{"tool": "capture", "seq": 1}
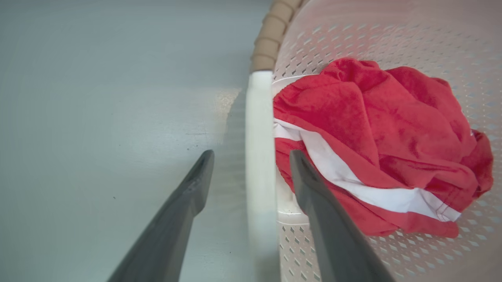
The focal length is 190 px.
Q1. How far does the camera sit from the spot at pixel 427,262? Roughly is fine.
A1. Approx. 162 mm

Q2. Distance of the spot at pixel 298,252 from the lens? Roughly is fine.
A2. Approx. 182 mm

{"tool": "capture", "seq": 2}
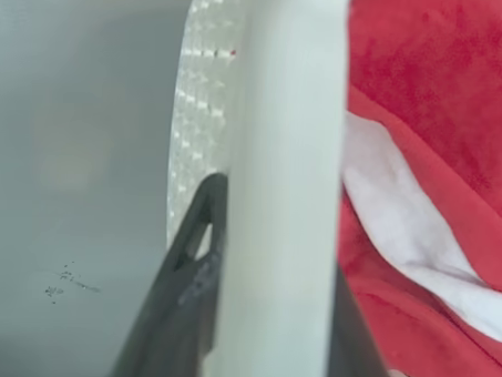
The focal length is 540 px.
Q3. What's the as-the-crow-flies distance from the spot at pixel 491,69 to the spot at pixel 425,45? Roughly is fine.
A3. Approx. 20 mm

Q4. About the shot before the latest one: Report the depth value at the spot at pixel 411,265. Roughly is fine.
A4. Approx. 163 mm

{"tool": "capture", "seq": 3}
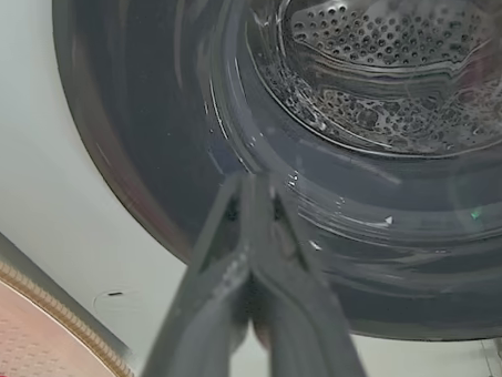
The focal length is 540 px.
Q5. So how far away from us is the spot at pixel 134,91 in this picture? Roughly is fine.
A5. Approx. 362 mm

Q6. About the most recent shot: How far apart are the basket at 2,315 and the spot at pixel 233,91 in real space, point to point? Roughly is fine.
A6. Approx. 274 mm

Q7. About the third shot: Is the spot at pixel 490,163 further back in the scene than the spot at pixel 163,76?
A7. Yes

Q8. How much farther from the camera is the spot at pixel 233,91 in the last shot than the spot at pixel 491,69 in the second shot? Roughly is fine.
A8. 239 mm

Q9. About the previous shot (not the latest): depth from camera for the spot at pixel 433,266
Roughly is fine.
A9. Approx. 165 mm

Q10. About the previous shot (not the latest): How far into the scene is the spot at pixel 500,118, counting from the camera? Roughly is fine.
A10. Approx. 156 mm

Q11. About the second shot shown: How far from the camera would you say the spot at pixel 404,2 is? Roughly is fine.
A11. Approx. 156 mm

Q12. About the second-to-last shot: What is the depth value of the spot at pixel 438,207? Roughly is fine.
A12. Approx. 159 mm

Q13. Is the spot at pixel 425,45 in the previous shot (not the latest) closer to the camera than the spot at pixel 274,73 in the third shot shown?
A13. Yes

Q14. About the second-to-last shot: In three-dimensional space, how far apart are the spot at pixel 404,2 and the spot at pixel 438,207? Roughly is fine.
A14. Approx. 60 mm

